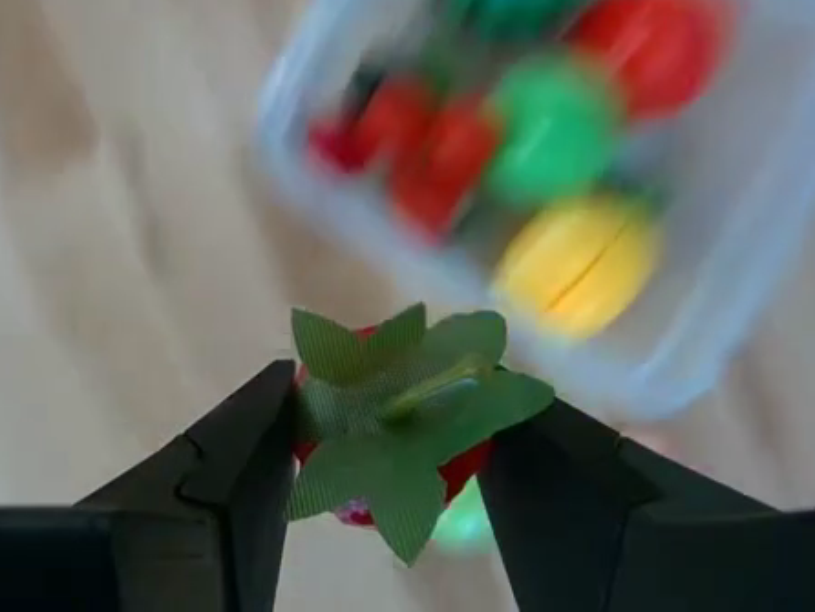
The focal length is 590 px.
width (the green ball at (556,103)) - 0.041 metres
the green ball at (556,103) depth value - 0.202 metres
